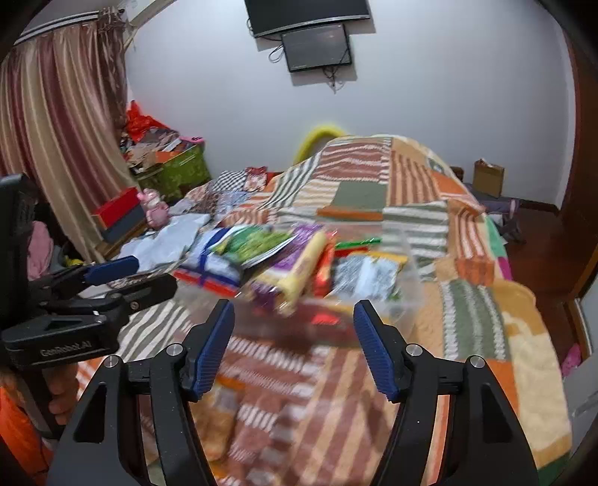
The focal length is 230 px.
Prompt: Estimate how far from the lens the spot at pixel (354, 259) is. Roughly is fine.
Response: about 23 cm

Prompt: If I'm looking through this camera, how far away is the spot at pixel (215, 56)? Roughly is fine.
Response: about 116 cm

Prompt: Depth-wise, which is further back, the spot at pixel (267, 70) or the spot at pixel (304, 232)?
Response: the spot at pixel (267, 70)

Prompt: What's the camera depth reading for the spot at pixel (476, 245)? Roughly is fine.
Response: about 32 cm

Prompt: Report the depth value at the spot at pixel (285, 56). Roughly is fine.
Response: about 104 cm

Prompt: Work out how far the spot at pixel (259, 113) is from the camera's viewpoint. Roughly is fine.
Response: about 141 cm

